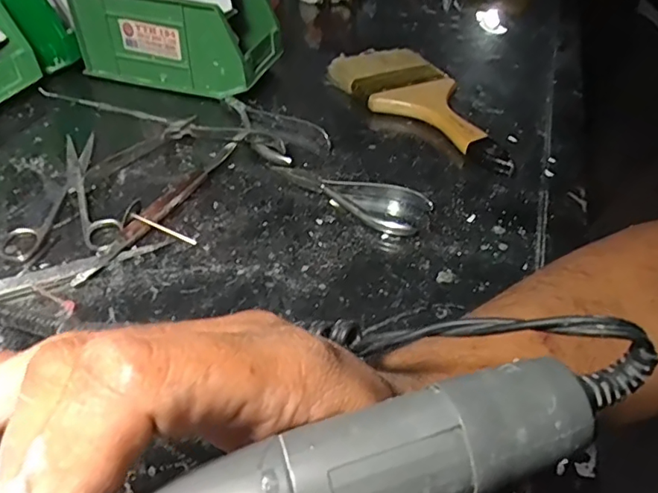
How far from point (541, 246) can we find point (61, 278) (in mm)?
311

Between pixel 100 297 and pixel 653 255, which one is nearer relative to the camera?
pixel 653 255

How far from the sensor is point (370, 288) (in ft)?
1.082

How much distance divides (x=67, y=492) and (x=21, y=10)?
0.519m

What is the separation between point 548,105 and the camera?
1.741ft

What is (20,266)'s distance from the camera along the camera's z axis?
0.332 metres

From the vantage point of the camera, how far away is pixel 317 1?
72.6 cm

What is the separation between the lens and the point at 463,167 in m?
0.436

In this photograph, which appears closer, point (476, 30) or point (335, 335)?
point (335, 335)

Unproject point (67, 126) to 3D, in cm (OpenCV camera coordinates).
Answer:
(-22.0, -10.1, 46.1)

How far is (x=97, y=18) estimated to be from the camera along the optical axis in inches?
19.28

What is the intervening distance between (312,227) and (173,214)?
0.097 m

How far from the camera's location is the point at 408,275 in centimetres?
33.7

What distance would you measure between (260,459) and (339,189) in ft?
0.987

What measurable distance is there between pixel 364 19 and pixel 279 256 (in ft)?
1.721

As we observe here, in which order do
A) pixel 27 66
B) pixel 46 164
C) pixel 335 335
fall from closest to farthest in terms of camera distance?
pixel 335 335, pixel 46 164, pixel 27 66

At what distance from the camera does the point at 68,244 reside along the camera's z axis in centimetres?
34.7

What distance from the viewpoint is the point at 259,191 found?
1.309 ft

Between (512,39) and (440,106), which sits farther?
(512,39)

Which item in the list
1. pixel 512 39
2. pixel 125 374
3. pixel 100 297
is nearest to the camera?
pixel 125 374

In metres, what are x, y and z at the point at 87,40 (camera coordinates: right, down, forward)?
(-0.225, -0.193, 0.509)

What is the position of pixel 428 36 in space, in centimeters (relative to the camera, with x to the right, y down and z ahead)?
(12.5, -26.5, 66.4)

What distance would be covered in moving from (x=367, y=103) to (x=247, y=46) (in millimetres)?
157
